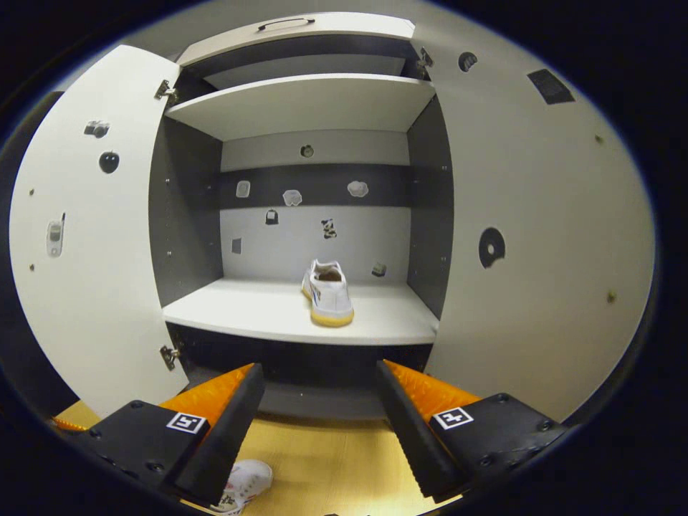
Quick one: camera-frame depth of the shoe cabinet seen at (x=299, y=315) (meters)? about 0.364 m
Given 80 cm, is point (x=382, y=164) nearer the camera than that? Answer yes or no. yes
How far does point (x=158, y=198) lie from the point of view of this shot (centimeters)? about 30.3 cm
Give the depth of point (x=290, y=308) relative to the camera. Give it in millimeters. about 394 mm
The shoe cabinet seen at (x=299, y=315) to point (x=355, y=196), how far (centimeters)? about 34.8 cm
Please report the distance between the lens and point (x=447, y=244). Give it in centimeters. about 33.8 cm
